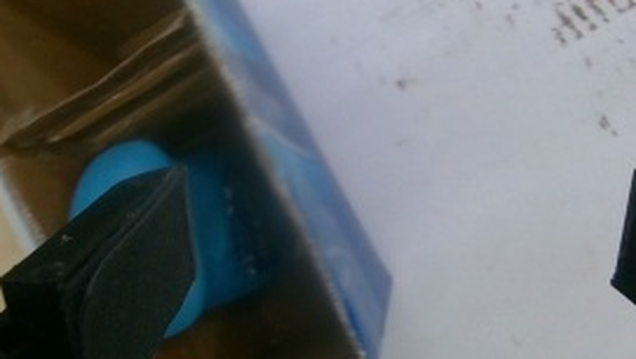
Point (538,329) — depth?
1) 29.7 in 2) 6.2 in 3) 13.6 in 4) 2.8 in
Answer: 3
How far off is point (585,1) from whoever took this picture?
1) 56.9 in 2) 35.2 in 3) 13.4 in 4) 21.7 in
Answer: 3
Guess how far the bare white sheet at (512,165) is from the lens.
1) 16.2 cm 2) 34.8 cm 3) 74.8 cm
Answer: 2
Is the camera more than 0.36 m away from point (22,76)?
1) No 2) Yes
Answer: 1
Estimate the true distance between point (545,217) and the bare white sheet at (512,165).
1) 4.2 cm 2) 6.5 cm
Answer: 1
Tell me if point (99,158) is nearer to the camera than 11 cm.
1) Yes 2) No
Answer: 2
